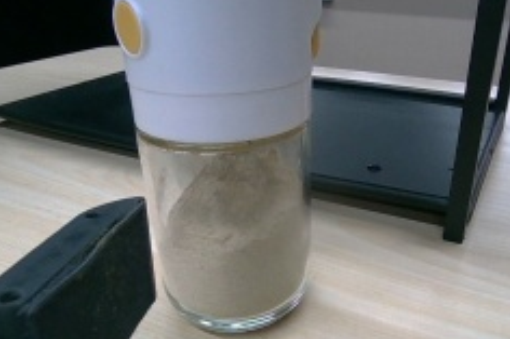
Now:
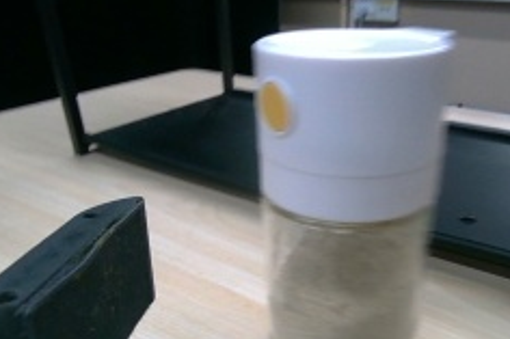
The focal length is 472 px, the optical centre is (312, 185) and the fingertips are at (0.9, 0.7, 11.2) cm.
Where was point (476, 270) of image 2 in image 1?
[381, 214]
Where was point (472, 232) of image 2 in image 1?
[376, 178]
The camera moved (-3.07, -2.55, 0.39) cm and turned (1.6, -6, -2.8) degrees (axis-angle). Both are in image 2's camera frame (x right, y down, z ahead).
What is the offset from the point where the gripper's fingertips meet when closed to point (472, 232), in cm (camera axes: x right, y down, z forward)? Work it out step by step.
Same point in image 1: (376, 178)
Lens distortion: small
Without the rotation = (376, 178) rotated by (-1.6, 6, 2.8) degrees = (427, 196)
Parallax in x = 427 - 472 = -45 px
Pixels from centre = 427 - 312 = 115 px
Depth = (focal length * move right - pixels from centre * move ahead) / parallax = (472 * (-3.07) - 115 * 0.39) / (-45) = (-1449.04 - 44.85) / (-45) = -1493.89 / (-45) = 33.2 cm
Right of the camera = (x - centre x) * depth / focal length = (472 - 312) * 33.2 / 472 = 11.3 cm
Down from the camera = (y - centre y) * depth / focal length = (232 - 185) * 33.2 / 472 = 3.3 cm
Offset = (right, down, depth) - fingertips = (11.3, 3.3, 33.2) - (0.9, 0.7, 11.2) = (10.4, 2.6, 22.0) cm
Is that point where the fingertips would close? no
